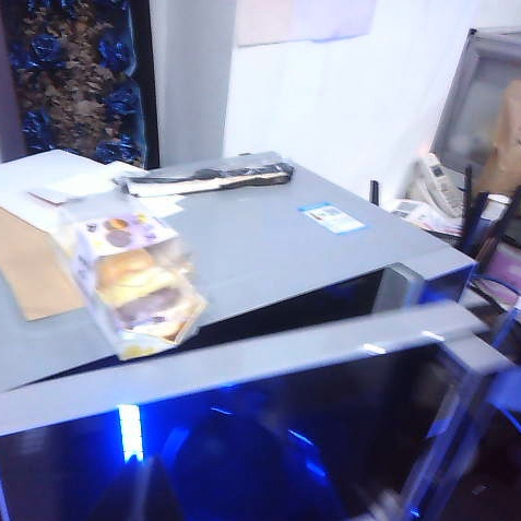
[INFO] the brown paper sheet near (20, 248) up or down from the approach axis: down
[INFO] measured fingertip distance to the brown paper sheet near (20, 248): 37.0 cm
